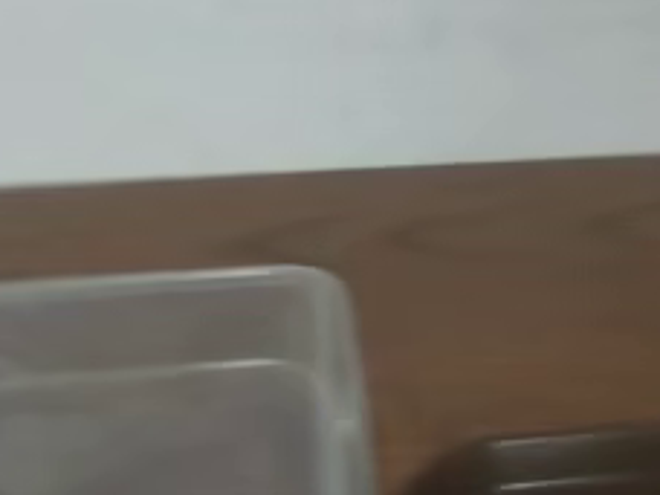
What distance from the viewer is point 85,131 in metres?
0.610

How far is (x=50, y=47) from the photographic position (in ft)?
1.928

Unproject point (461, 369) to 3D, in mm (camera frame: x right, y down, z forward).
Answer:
(60, 54, 415)

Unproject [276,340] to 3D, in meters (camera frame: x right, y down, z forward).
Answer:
(-0.017, 0.031, 0.321)

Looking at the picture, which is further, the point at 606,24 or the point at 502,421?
the point at 606,24

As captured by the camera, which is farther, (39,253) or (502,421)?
(39,253)

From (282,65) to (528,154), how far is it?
6.69 inches

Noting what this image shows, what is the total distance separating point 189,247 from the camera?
1.756ft

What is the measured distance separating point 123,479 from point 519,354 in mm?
179

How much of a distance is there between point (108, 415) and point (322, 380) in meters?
0.090

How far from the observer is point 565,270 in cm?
48.5

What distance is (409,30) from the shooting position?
0.584m

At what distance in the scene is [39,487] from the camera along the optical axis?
0.350 metres

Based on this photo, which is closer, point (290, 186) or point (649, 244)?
point (649, 244)

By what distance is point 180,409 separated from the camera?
0.336 metres

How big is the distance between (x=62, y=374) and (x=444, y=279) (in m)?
0.218

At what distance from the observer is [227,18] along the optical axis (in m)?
0.581

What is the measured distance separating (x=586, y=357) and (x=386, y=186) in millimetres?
214

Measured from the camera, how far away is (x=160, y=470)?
34.7 centimetres

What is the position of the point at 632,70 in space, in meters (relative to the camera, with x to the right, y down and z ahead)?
(0.197, -0.115, 0.597)

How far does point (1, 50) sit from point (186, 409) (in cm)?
33.6

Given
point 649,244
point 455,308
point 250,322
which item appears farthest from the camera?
point 649,244

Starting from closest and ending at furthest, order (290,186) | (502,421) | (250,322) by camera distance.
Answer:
(250,322)
(502,421)
(290,186)
